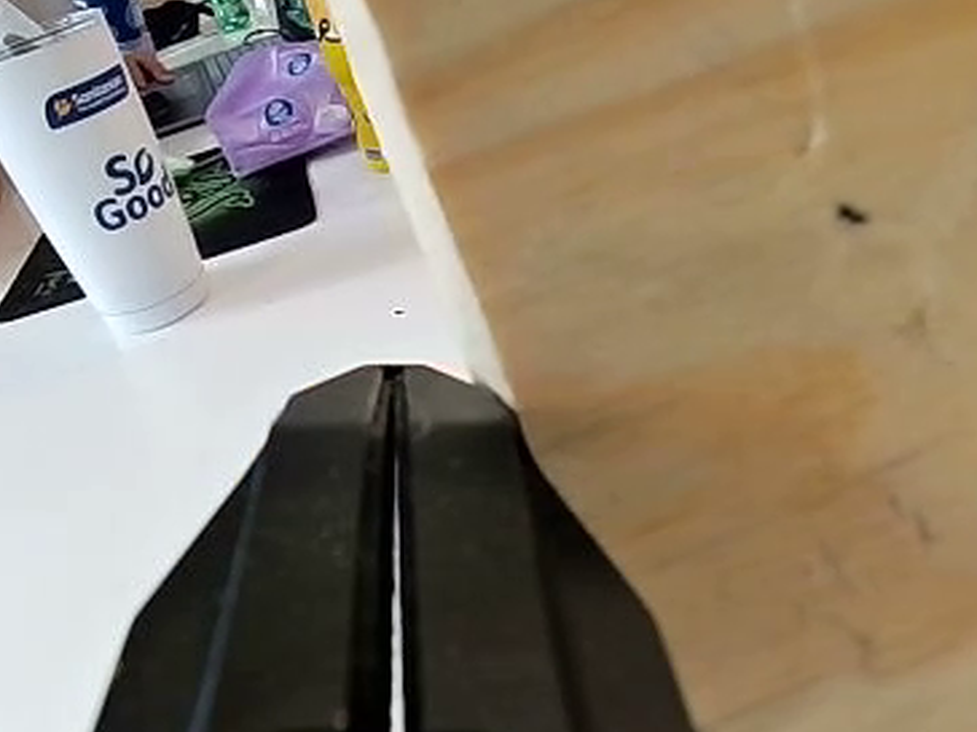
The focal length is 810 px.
Assuming identical actual sizes, which would cover fewer pixels: the white tumbler or the purple pouch?

the purple pouch

Suppose the white tumbler and the purple pouch were aligned directly in front of the lens, one behind the other. Which would be hidden, the purple pouch or the white tumbler?

the purple pouch

Scanning the image right to left, which of the white tumbler or the purple pouch would the arm reach last?

the white tumbler

With x increasing to the right across the image, is the x-coordinate of the purple pouch less than that of the white tumbler?

no

